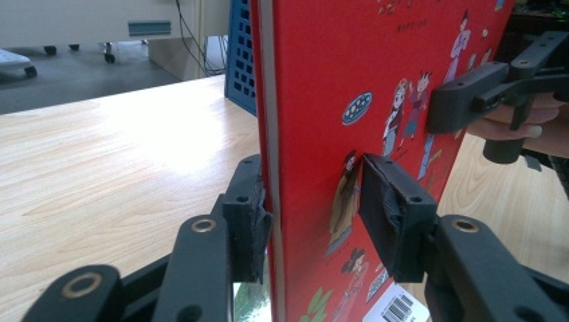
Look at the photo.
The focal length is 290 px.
**Estimate the camera's range to the book at (x=322, y=81). Answer in centimetres. Answer in JSON.**
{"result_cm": 7.2}

**Estimate the camera's range to the spot at (x=142, y=234). Answer in centimetres. Answer in JSON.**
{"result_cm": 25.7}

**Estimate the camera's range to the spot at (x=540, y=267). Answer in centimetres. Answer in JSON.**
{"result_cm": 32.0}

**Estimate the camera's range to the spot at (x=106, y=20). Answer in centimetres. Answer in JSON.**
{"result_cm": 133.8}

**Estimate the camera's range to the spot at (x=108, y=183). Answer in centimetres. Answer in JSON.**
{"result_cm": 29.5}

**Estimate the camera's range to the spot at (x=290, y=173). Answer in centimetres. Answer in JSON.**
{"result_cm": 7.6}

